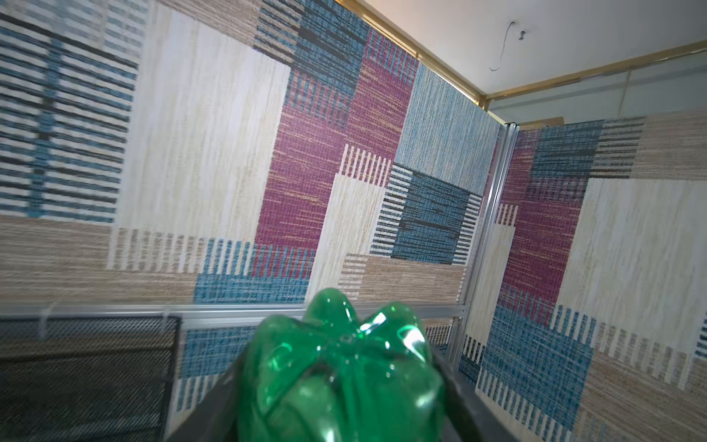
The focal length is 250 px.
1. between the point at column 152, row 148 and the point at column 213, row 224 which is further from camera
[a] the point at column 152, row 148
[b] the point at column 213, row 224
b
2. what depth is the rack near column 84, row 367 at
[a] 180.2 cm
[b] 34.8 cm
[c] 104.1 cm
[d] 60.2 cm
b
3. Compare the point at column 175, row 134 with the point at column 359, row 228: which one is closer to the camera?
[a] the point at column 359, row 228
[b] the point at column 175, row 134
b
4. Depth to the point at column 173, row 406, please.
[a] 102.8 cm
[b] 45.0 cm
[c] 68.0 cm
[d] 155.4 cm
b
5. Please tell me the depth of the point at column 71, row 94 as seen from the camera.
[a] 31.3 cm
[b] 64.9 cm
a
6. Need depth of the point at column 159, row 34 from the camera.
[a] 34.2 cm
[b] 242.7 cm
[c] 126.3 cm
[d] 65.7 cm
a
